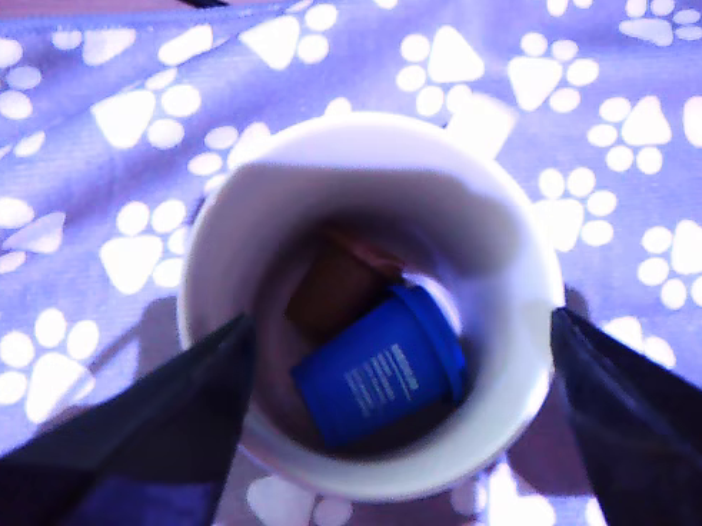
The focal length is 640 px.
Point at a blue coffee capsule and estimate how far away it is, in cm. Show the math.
Pixel: (382, 383)
Edges: (304, 401), (454, 330)
Span in pixels = √((454 - 304)² + (401 - 330)²) = 166 px
Real span ≈ 4.3 cm
Distance = focal length · real span / span in pixels = 640 · 4.3 / 166 = 16.6 cm
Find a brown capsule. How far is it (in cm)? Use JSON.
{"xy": [335, 290], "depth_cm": 19.1}
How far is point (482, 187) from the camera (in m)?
0.16
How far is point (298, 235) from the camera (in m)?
0.19
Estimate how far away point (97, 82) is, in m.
0.23
